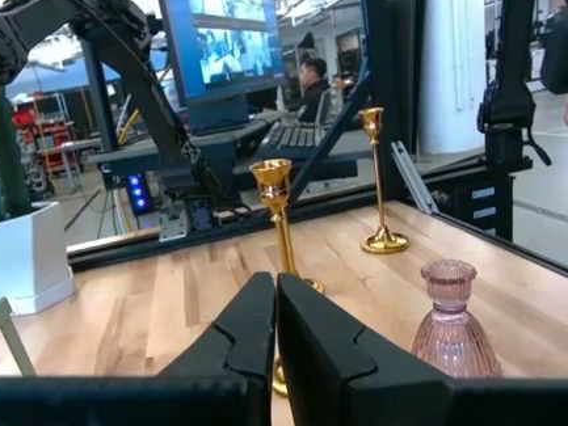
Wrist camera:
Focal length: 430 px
Estimate the camera's range to point <306, 388>. [cm] Leave out the unit.
7.9
How far is point <130, 42> from me, looking through this camera in cm? Leave out the unit.
57.3
please estimate depth for point <341, 376>
[cm] Leave out the unit.
6.2
Report the depth value at point <343, 395>. [cm] Leave out the unit.
6.1
closest to cam between point <552, 414> and point <26, 247>?
point <552, 414>
